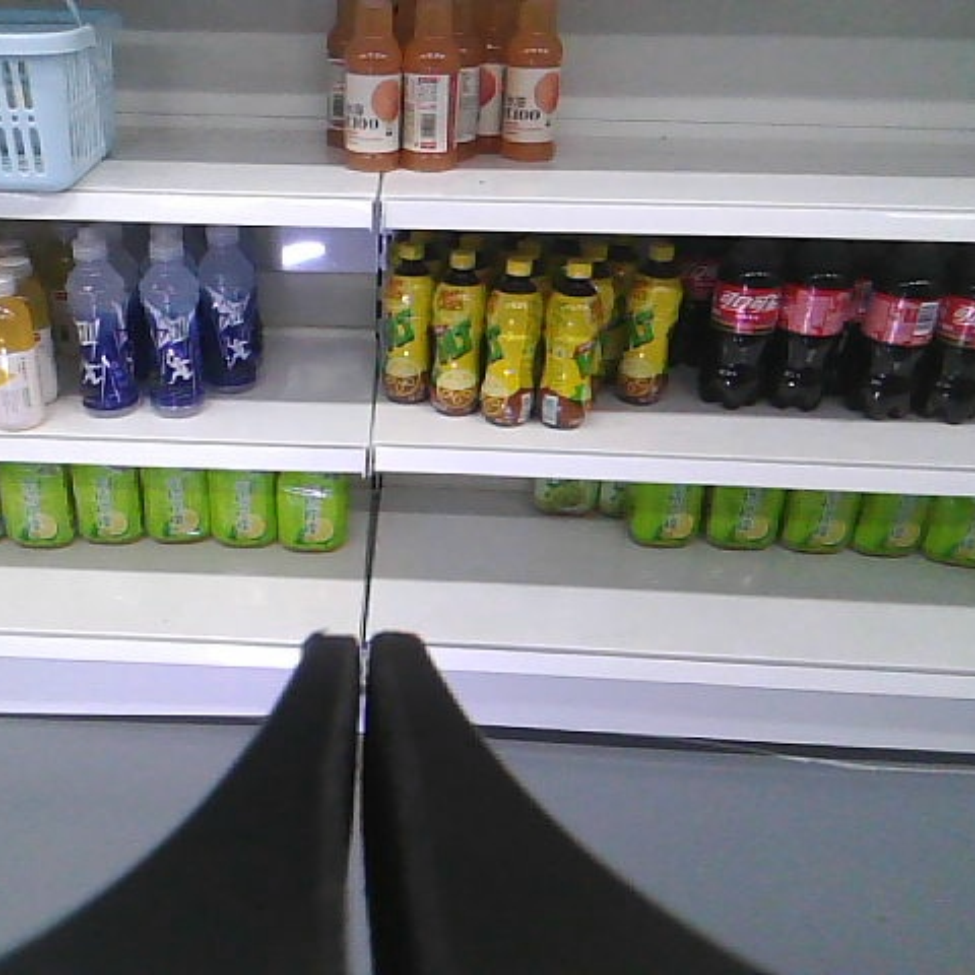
the yellow-and-green labelled bottles near (506,336) span: 207 mm
true width of the yellow-and-green labelled bottles near (506,336): 62 mm
depth of the yellow-and-green labelled bottles near (506,336): 1188 mm
the pale blue slotted plastic basket vs the small plastic coke bottles near (823,328) farther: the small plastic coke bottles
